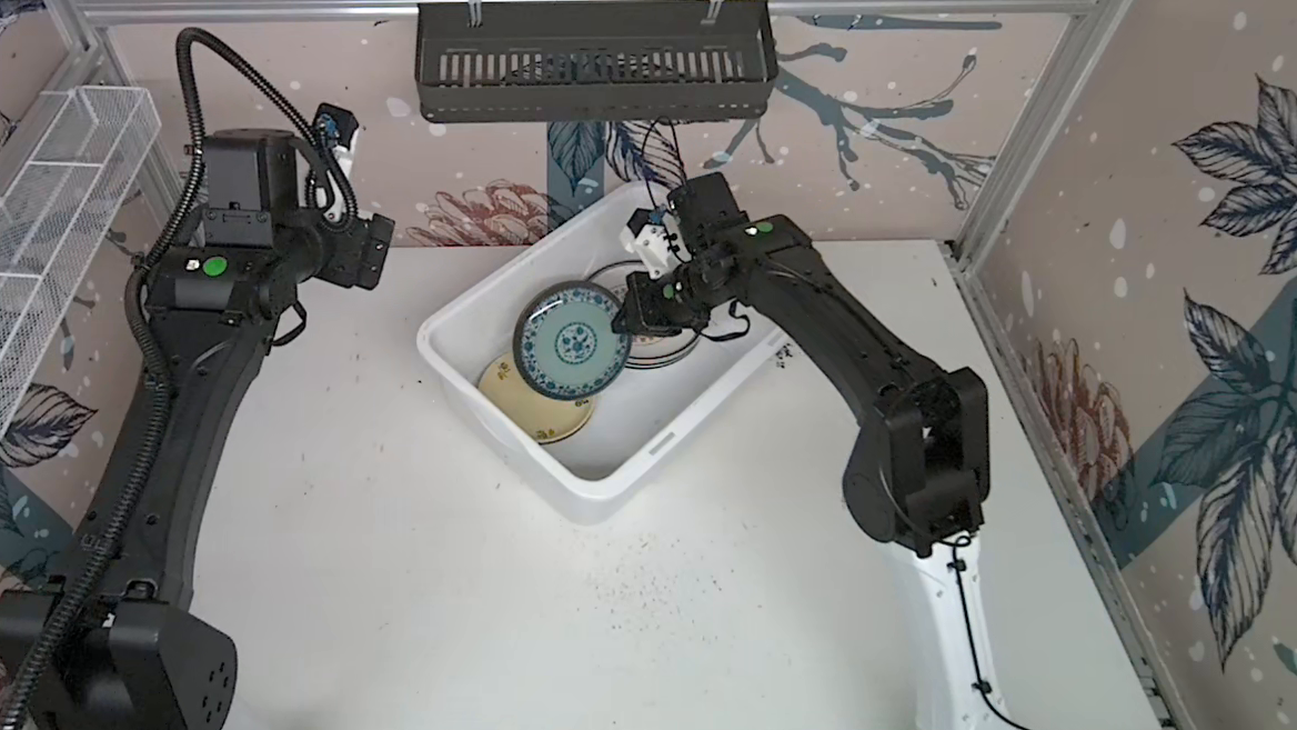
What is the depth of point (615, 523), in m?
0.95
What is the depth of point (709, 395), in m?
0.90
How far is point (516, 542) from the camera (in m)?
0.94
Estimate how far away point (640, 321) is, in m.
0.86
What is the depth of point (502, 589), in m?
0.91
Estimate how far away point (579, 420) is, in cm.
101.3
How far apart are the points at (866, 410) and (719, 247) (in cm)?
22.2
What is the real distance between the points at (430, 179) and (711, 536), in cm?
62.9
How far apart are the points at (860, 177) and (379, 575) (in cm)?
86.5
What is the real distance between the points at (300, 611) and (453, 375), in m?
0.33
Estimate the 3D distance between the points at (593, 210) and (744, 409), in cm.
33.1
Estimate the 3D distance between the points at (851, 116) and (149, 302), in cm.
93.2
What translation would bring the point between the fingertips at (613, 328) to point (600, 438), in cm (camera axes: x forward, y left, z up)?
3.4, 1.4, -13.8
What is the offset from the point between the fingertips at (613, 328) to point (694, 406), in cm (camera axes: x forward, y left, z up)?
-9.3, -8.1, -8.4
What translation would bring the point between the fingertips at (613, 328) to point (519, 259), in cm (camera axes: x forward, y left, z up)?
4.9, 11.6, 8.7
